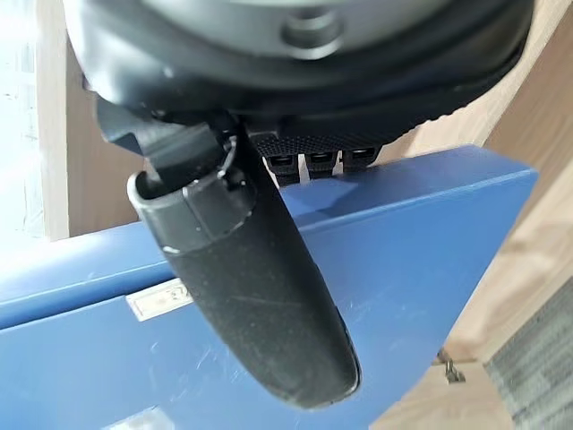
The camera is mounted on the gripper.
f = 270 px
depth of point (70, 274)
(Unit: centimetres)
8.5 cm.
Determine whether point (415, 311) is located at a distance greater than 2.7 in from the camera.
Yes.
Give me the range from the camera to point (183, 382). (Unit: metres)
0.130 m.
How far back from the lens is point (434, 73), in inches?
2.1 in.
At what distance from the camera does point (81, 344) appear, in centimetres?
9.8 cm.
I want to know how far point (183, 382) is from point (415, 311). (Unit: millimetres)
123 mm.
